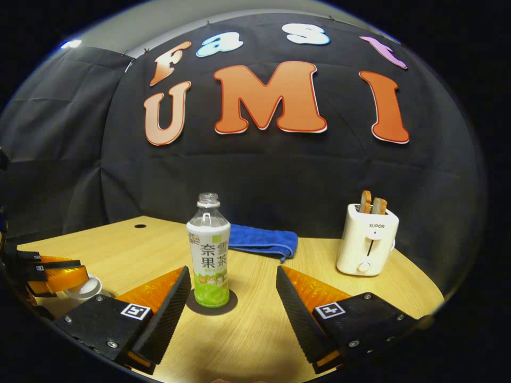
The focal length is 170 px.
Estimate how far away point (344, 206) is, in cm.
46.2
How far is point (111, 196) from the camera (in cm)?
78.7
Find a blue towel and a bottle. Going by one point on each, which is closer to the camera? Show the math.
Blue towel: pixel (252, 240), depth: about 47.8 cm
Bottle: pixel (207, 225), depth: about 20.1 cm
Depths: 20.1 < 47.8
Answer: bottle
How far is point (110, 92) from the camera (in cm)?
74.0
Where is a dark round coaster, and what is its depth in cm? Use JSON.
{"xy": [202, 310], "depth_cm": 22.4}
